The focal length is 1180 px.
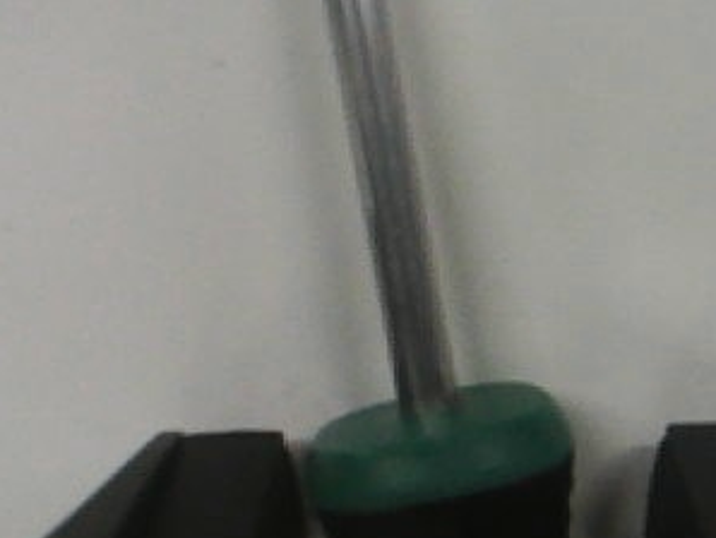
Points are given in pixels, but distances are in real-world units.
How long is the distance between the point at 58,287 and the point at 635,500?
0.068 m

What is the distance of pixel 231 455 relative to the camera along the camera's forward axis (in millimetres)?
111

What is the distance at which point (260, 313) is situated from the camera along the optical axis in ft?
0.437

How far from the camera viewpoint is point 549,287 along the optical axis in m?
0.130

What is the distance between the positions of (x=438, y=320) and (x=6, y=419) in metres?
0.052

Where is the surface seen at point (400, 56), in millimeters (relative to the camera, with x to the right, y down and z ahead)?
(5, -23, 127)

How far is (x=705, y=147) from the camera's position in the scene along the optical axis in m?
0.126

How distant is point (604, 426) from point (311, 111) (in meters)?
0.048

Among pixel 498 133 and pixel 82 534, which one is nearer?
pixel 82 534

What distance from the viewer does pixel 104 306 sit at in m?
0.135

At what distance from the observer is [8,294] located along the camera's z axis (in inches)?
5.34

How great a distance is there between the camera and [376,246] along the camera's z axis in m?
0.117

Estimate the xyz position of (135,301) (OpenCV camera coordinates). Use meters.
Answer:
(-0.024, 0.003, 0.134)

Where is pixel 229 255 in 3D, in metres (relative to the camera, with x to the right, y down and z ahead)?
(-0.014, -0.002, 0.133)

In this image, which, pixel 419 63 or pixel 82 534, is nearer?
pixel 82 534

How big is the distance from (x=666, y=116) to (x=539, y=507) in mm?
45

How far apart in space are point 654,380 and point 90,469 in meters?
0.064

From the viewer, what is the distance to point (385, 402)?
0.121m

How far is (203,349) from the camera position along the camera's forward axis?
0.134 m

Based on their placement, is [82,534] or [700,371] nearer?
[82,534]
